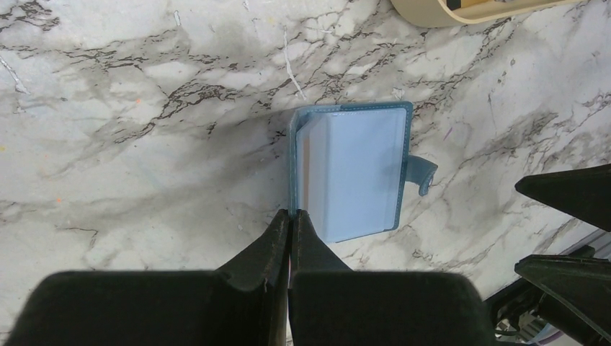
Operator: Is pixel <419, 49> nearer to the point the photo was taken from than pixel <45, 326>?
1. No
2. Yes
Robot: 1.
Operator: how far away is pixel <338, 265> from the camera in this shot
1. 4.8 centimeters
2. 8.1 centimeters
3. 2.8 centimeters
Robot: 2.
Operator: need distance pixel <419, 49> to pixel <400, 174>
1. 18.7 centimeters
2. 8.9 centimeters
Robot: 2.
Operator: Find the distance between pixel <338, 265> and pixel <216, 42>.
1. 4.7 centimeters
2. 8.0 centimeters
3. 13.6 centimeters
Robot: 3.
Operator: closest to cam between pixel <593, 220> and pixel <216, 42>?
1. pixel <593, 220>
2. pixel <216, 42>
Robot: 2.
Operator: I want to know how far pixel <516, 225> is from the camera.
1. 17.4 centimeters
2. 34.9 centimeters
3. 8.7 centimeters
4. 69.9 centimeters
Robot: 2.
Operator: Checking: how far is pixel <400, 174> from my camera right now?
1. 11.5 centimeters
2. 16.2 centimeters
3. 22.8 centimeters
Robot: 3.
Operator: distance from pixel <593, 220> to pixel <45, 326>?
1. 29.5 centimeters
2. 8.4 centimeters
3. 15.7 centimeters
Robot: 1.
